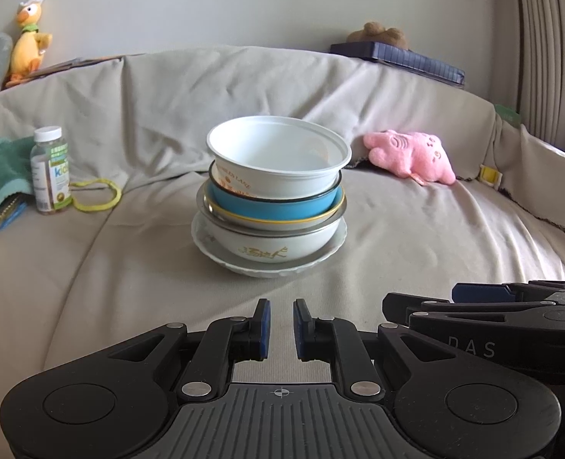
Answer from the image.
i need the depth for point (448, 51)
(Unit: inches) about 33.4 in
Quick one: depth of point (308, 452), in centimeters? about 4.1 cm
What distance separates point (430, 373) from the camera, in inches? about 2.4 in
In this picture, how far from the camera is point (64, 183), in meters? about 0.427 m
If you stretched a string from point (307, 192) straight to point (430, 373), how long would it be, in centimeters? about 21.6 cm
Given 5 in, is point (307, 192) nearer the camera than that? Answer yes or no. no
